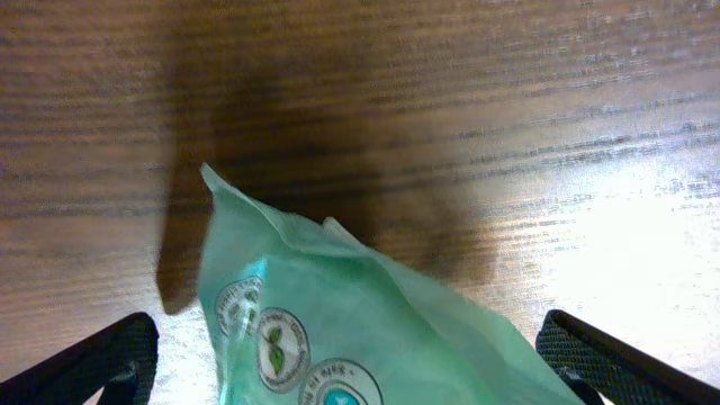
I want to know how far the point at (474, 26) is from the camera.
roughly 0.079 m
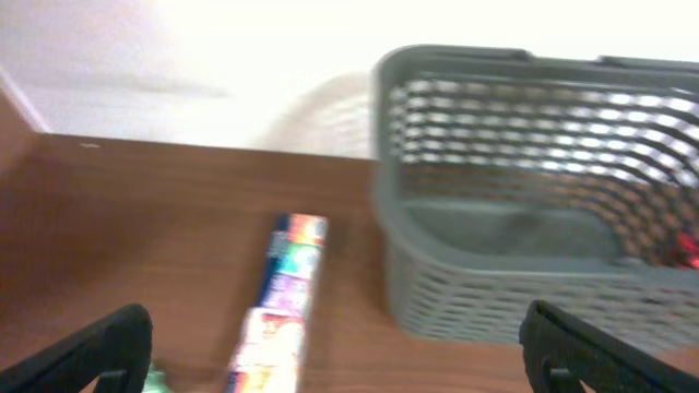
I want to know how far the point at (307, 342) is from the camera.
roughly 0.466 m
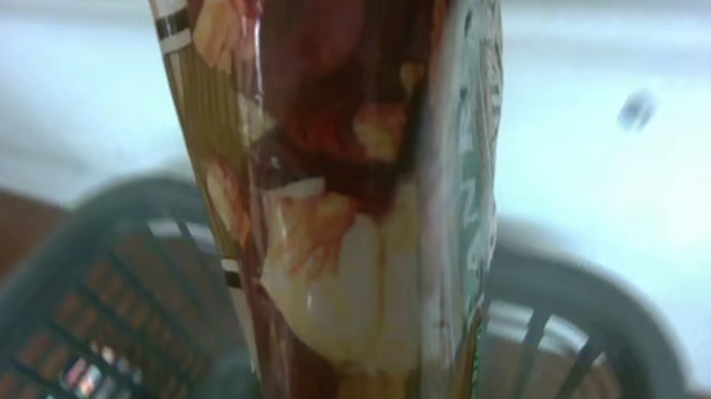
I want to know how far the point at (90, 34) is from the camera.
roughly 0.457 m
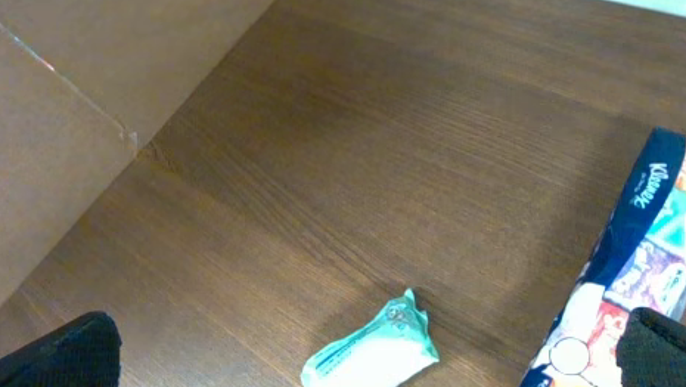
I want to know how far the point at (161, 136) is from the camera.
roughly 0.636 m
